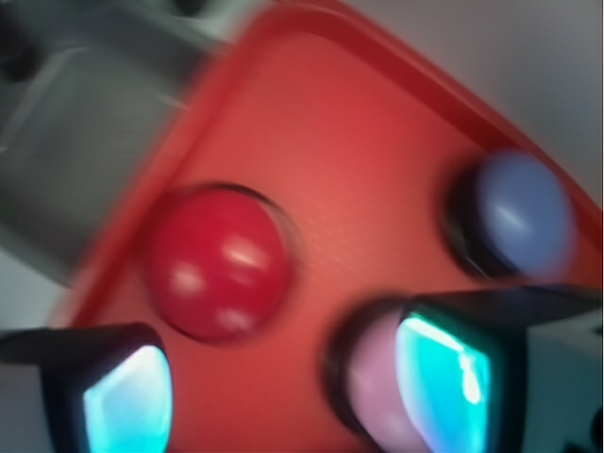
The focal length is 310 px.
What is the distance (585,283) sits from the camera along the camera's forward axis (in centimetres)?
22.0

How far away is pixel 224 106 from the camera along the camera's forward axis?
17.9 cm

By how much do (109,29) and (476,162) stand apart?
260 mm

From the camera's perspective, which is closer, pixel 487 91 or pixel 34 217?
pixel 34 217

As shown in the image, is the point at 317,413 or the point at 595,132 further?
the point at 595,132

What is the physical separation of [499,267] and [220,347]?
173 millimetres

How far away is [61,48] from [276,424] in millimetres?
264

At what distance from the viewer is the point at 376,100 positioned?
0.665 ft

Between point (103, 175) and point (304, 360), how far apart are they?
16.1cm

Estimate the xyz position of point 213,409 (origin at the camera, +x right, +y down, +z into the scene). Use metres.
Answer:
(-0.041, 0.100, 0.170)

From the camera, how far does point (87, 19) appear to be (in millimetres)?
185

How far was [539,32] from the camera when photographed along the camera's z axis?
0.237 metres

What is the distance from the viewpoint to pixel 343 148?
0.642 ft

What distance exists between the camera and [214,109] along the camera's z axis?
0.566 ft

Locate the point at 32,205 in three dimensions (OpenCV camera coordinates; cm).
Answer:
(-15.0, -1.5, 17.3)

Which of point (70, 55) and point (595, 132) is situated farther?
point (595, 132)

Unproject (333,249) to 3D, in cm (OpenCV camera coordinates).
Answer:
(2.8, 1.1, 18.9)

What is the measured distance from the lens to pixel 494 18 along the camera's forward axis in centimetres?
23.0

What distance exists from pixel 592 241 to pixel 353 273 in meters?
0.206

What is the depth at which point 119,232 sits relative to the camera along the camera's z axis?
15.6cm

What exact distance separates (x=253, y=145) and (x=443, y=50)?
0.161 metres
